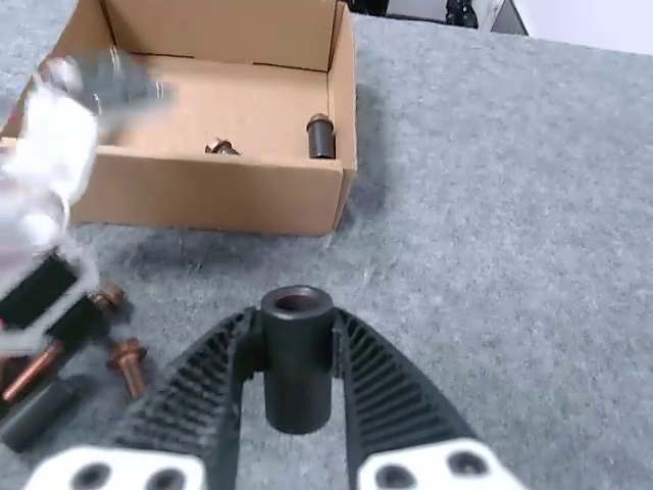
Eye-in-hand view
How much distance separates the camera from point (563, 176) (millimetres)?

about 327 millimetres

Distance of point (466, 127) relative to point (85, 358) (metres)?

about 0.294 metres

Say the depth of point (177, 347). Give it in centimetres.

about 25.0 centimetres

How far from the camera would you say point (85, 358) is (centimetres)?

about 24.5 centimetres

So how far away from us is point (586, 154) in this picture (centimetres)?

about 33.8 centimetres

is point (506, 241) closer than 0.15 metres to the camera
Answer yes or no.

no

